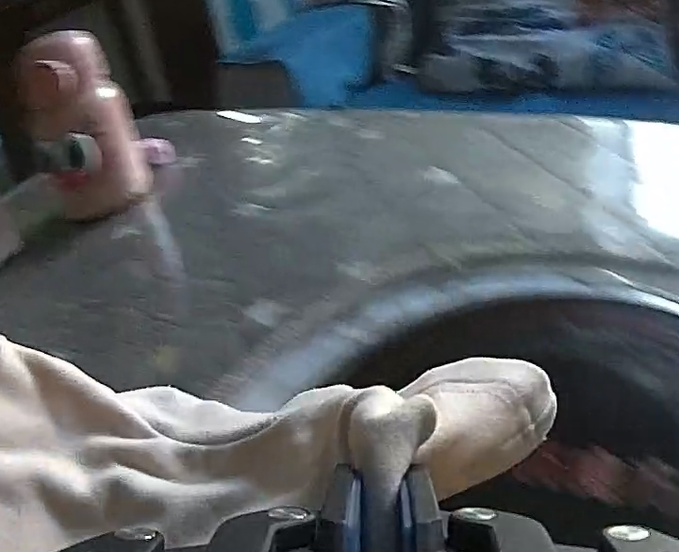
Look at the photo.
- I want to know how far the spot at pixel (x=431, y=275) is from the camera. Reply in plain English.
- Relative to the camera, the spot at pixel (x=431, y=275) sits at a depth of 38.7 centimeters.
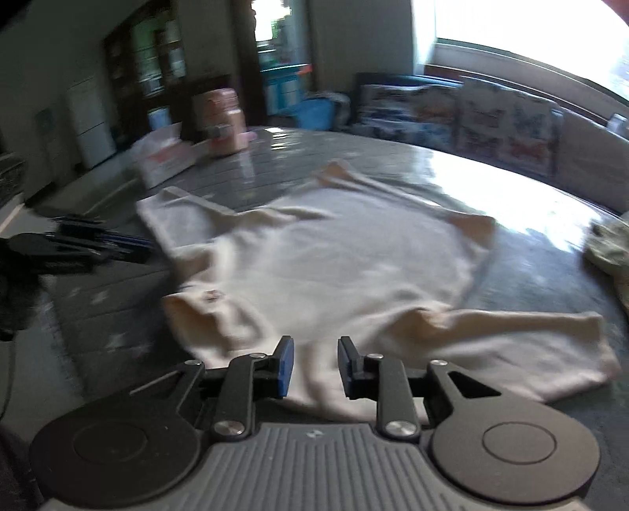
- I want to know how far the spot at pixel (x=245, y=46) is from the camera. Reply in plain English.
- Relative to the camera, the spot at pixel (x=245, y=46) sits at a depth of 205.4 centimeters.
